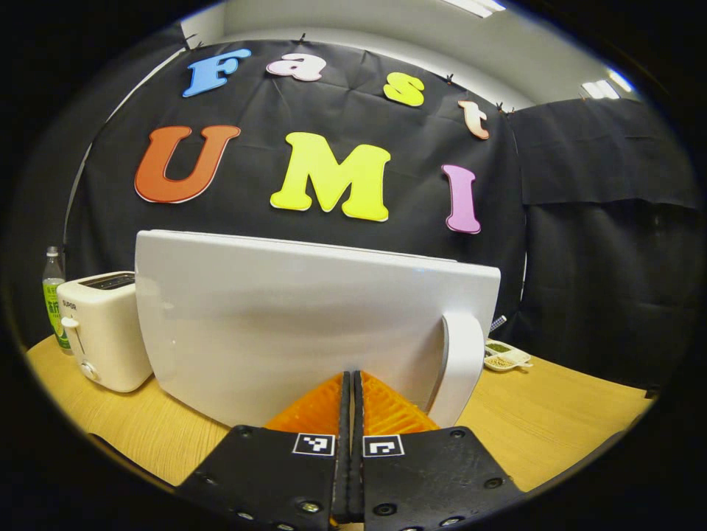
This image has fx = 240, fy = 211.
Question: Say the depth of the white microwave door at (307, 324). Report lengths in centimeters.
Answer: 13.7 cm

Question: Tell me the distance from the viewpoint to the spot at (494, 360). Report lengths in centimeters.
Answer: 41.7 cm

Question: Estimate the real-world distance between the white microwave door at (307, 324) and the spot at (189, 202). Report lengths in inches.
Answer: 23.5 in

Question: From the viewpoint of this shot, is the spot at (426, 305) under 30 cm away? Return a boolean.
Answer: true

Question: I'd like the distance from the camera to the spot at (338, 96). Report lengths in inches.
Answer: 24.8 in

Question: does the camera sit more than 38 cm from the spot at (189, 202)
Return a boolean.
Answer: true

